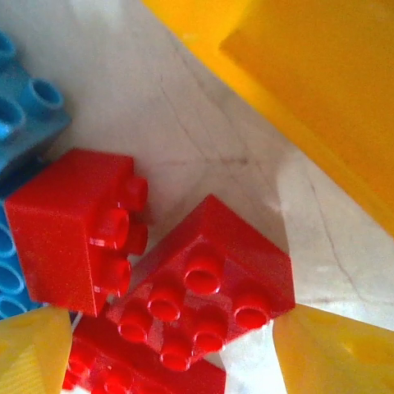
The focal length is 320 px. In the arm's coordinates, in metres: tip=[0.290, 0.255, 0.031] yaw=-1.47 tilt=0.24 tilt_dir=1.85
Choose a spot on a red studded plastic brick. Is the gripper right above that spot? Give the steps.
Red studded plastic brick: pixel (207, 279)
Where the gripper would land: (171, 319)
Error right in the picture ≈ 0.010 m
Error up in the picture ≈ 0.019 m
Picture right, in the arm's axes = (cos(yaw), sin(yaw)) = (cos(-1.47), sin(-1.47)) = (0.101, -0.995)
Picture up, in the arm's axes = (-sin(yaw), cos(yaw)) = (0.995, 0.101)
Move = error right × picture right + error up × picture up = 0.010 × (0.101, -0.995) + 0.019 × (0.995, 0.101) = (0.020, -0.008) m
Goal = tip + move = (0.290, 0.255) + (0.020, -0.008) = (0.310, 0.247) m
Distance to move = √(0.020² + (-0.008)²) = 0.022 m
Lined up (within 0.02 m)? 0.022 ≥ 0.02, so no
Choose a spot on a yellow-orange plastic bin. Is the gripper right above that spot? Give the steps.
Yellow-orange plastic bin: pixel (334, 98)
Where the gripper would land: (171, 319)
Error right in the picture ≈ 0.034 m
Error up in the picture ≈ 0.061 m
Picture right, in the arm's axes = (cos(yaw), sin(yaw)) = (cos(-1.47), sin(-1.47)) = (0.101, -0.995)
Picture up, in the arm's axes = (-sin(yaw), cos(yaw)) = (0.995, 0.101)
Move = error right × picture right + error up × picture up = 0.034 × (0.101, -0.995) + 0.061 × (0.995, 0.101) = (0.064, -0.028) m
Goal = tip + move = (0.290, 0.255) + (0.064, -0.028) = (0.354, 0.227) m
Distance to move = √(0.064² + (-0.028)²) = 0.070 m
Lined up (within 0.02 m)? 0.070 ≥ 0.02, so no
